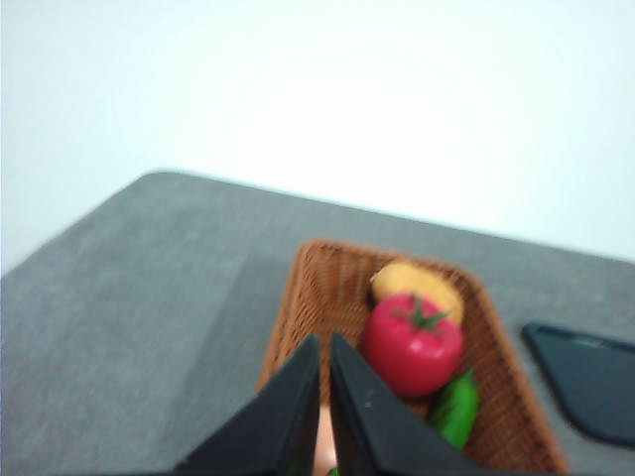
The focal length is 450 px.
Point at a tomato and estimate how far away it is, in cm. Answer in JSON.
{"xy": [412, 343], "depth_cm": 35.2}
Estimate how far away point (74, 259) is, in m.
0.496
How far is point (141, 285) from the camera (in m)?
0.474
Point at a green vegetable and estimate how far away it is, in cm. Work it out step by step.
Position in the image: (455, 409)
Endpoints: (439, 395), (476, 415)
Span in the image = sqrt((476 - 439)**2 + (415 - 395)**2) = 42 px
Physical span ~ 3.2 cm
Distance = focal length * physical span / span in the image = 450 * 3.2 / 42 = 34.3 cm
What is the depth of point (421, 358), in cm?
34.9
